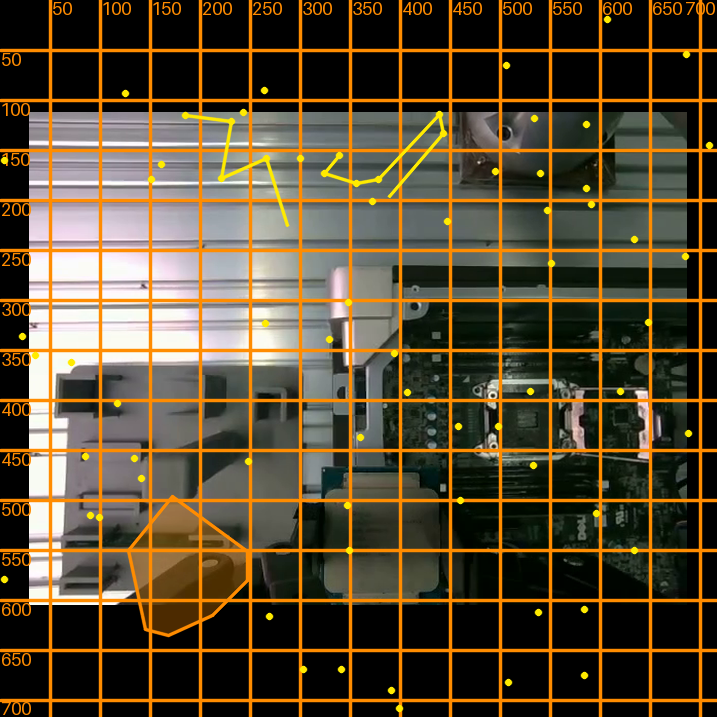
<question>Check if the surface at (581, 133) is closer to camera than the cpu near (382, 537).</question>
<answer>No.</answer>
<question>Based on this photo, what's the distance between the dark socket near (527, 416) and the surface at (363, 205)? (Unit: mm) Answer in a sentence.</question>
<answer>Between the dark socket near (527, 416) and the surface at (363, 205), the distance is 258 mm.</answer>
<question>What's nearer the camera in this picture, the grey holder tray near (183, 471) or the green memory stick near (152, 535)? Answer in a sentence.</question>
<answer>When the grey holder tray near (183, 471) and the green memory stick near (152, 535) are compared by distance to the camera, the closer is the grey holder tray.</answer>
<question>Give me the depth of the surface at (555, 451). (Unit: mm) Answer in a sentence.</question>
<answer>The z-distance from the camera to the surface at (555, 451) is 378 mm.</answer>
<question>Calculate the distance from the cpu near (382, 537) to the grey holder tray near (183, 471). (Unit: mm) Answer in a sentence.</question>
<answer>The straight-line distance between the cpu near (382, 537) and the grey holder tray near (183, 471) is 147 mm.</answer>
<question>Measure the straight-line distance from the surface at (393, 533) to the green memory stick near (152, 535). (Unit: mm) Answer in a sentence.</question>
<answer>Measured in 3D, the distance from the surface at (393, 533) to the green memory stick near (152, 535) is 313 mm.</answer>
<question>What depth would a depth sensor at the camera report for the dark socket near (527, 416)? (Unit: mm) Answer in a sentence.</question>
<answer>Measured from the camera, the dark socket near (527, 416) is 378 mm away.</answer>
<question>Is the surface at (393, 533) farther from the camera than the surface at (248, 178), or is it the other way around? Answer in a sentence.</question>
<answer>Comparing the surface at (248, 178) and the surface at (393, 533), the more distant object is the surface at (248, 178).</answer>
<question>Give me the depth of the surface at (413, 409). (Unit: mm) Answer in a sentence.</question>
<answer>The range from the camera to the surface at (413, 409) is 377 mm.</answer>
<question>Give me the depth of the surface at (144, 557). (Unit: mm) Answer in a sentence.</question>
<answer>From where the picture was taken, the surface at (144, 557) is about 375 mm away.</answer>
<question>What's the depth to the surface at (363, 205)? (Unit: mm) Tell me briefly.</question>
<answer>The depth of the surface at (363, 205) is 406 mm.</answer>
